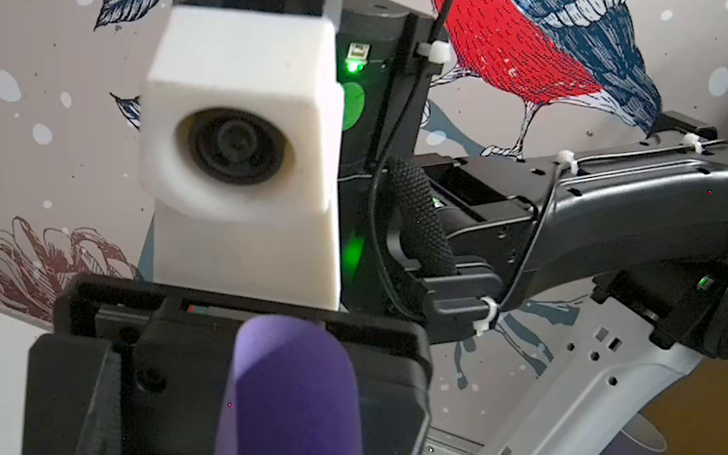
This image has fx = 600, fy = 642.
Prompt: Estimate the distance from the camera to the point at x=297, y=194. Measure in inches. Leave out the unit.
Response: 4.9

Prompt: I'd like the distance from the camera to the point at x=466, y=174. Measure in inches. Leave out the unit.
Response: 12.6

Prompt: How far is the point at x=506, y=78 beyond the point at x=696, y=139 as seen from the camera in inches? Leave out the unit.
Response: 12.0

